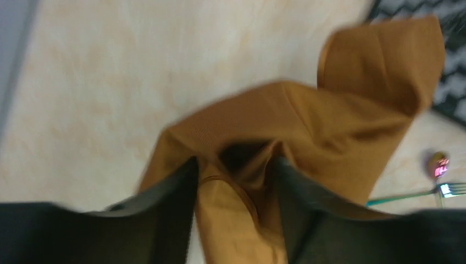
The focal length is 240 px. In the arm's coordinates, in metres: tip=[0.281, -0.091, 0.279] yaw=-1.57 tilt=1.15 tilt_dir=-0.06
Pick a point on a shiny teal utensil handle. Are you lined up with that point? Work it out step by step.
Shiny teal utensil handle: pixel (387, 199)
Where the gripper would land if lowered straight down: (216, 186)
Error right in the picture ≈ 0.300 m
Error up in the picture ≈ -0.022 m
Picture right, in the arm's axes = (cos(yaw), sin(yaw)) = (cos(-1.57), sin(-1.57)) = (0.001, -1.000)
Picture up, in the arm's axes = (-sin(yaw), cos(yaw)) = (1.000, 0.001)
Move = error right × picture right + error up × picture up = 0.300 × (0.001, -1.000) + (-0.022) × (1.000, 0.001) = (-0.022, -0.300) m
New position = tip + move = (0.281, -0.091) + (-0.022, -0.300) = (0.259, -0.391) m
Distance to move = √((-0.022)² + (-0.300)²) = 0.301 m
Lined up (within 0.02 m)? 0.301 ≥ 0.02, so no
